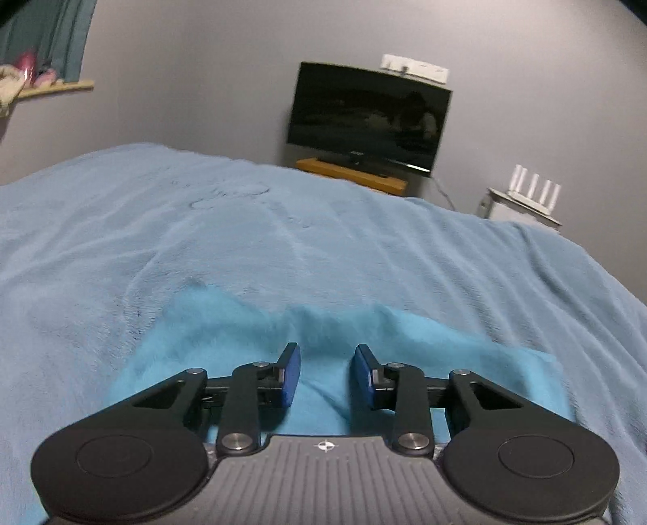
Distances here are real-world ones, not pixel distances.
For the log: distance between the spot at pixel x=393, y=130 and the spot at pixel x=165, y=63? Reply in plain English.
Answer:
Best guess: 1.76 metres.
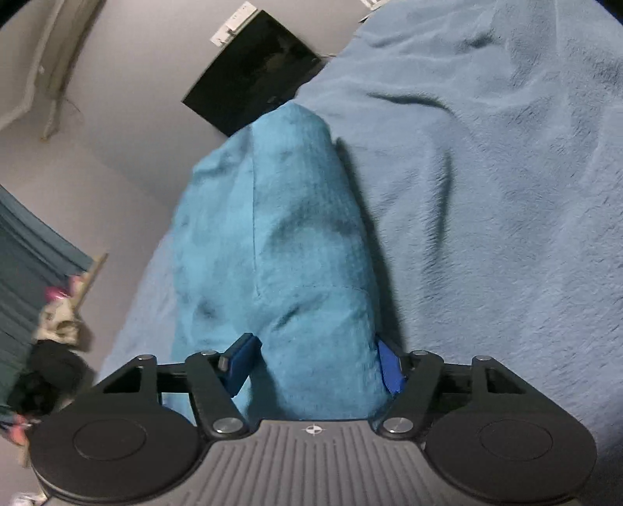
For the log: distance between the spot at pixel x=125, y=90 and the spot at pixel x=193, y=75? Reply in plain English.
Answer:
Best guess: 0.63 metres.
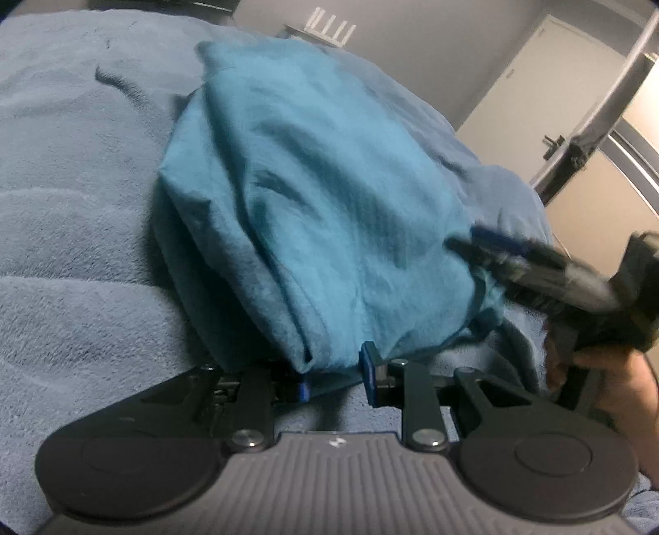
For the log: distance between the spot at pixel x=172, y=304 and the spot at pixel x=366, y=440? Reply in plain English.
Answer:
Best guess: 0.14 metres.
